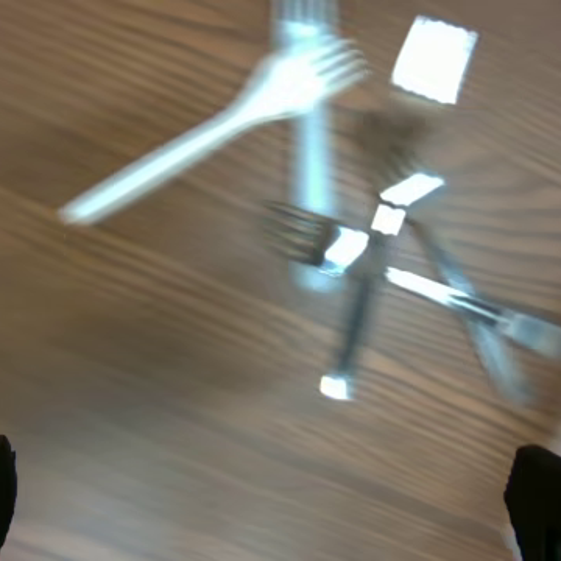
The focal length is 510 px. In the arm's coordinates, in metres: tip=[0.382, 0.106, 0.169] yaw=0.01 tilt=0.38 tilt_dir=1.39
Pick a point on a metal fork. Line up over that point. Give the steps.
Metal fork: pixel (314, 194)
Spot straight below the gripper: (238, 319)
Offset right in the picture ≈ 0.039 m
Offset up in the picture ≈ 0.067 m
Picture right, in the arm's axes = (cos(yaw), sin(yaw)) = (cos(0.01), sin(0.01)) = (1.000, 0.010)
Picture up, in the arm's axes = (-sin(yaw), cos(yaw)) = (-0.010, 1.000)
Move = offset right × picture right + offset up × picture up = 0.039 × (1.000, 0.010) + 0.067 × (-0.010, 1.000) = (0.038, 0.067) m
Goal = tip + move = (0.382, 0.106) + (0.038, 0.067) = (0.420, 0.173) m
Distance to move = √(0.038² + 0.067²) = 0.077 m
Lined up to begin with (within 0.02 m)? 0.077 ≥ 0.02, so no
